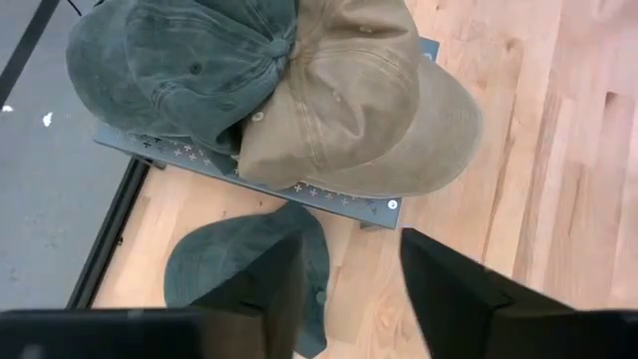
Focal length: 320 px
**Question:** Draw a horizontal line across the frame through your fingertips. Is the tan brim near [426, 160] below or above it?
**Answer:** Above.

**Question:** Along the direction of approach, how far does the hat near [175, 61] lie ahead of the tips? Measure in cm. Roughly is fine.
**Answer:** ~15cm.

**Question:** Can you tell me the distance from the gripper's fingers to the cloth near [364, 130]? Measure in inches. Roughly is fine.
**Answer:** ~5in.

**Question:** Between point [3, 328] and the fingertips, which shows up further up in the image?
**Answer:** The fingertips.

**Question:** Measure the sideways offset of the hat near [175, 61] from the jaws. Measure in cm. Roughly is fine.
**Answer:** 12cm to the left.

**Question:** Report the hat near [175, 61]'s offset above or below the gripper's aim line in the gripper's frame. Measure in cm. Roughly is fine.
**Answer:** 6cm up.

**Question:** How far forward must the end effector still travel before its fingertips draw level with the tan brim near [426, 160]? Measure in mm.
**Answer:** ~167mm.

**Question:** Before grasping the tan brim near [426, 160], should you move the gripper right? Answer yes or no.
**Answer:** Yes.

